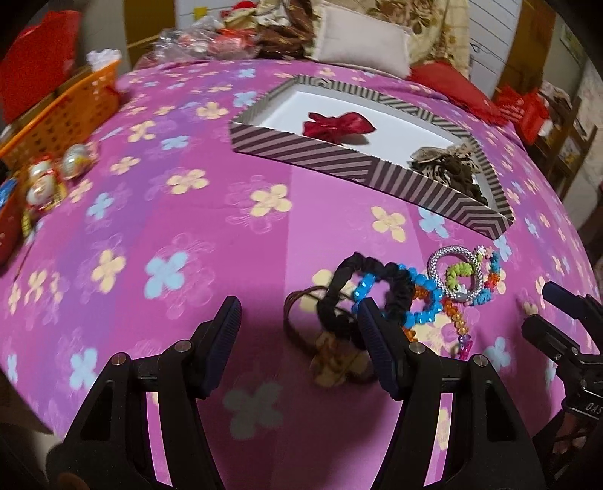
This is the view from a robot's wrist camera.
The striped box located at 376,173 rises 3.3 centimetres from the bed.
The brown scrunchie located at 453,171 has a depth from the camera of 21.9 centimetres.
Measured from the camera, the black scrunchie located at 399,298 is 13.8 centimetres away.
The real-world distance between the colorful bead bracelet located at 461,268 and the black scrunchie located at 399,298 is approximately 8.5 centimetres.
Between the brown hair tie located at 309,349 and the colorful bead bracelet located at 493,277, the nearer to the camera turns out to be the brown hair tie.
